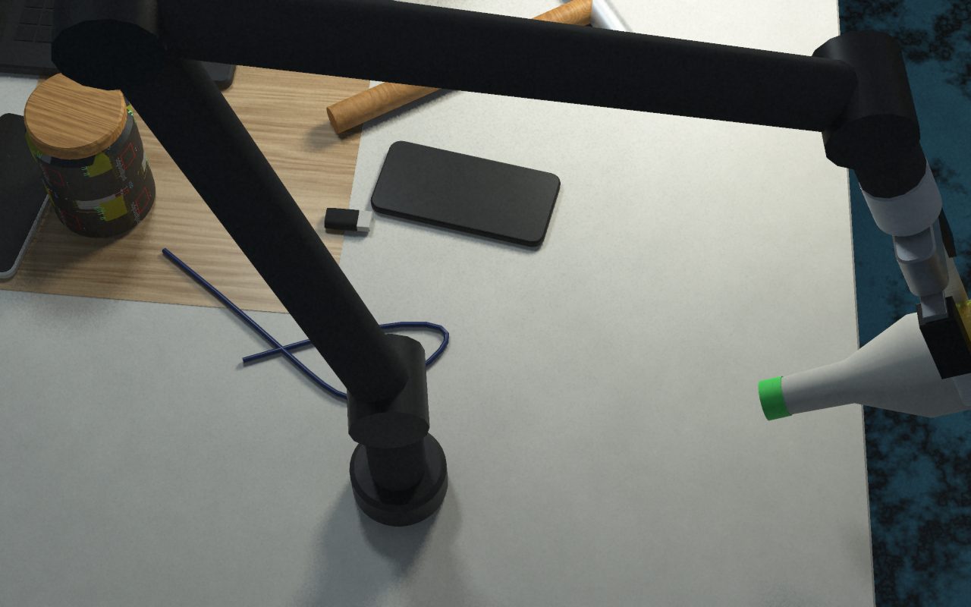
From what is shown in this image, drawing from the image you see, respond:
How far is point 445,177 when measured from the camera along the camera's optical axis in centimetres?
156.9

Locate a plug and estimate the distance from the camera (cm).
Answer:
(348, 219), 154.7 cm

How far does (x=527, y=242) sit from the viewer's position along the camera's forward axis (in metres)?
1.536

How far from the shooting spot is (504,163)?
5.168 ft

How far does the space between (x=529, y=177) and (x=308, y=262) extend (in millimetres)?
480

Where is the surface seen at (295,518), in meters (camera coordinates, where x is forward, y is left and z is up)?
(1.422, 0.147, -0.166)

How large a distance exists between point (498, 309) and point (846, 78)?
50.2 centimetres

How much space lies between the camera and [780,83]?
105.2 centimetres

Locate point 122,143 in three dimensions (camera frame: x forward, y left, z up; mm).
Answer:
(1468, 289, 127)

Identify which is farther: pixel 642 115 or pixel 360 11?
pixel 642 115

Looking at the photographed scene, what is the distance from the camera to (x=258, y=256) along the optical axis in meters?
1.095

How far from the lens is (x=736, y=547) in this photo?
4.602 ft

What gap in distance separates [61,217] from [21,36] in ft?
0.682

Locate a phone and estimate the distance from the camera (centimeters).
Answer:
(466, 193), 156.0 centimeters

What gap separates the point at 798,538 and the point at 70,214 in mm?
644

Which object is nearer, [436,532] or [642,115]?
[436,532]

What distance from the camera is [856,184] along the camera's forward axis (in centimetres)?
260.0

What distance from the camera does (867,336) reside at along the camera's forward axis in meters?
2.477

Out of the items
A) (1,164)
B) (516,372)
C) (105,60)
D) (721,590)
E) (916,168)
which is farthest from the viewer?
(1,164)
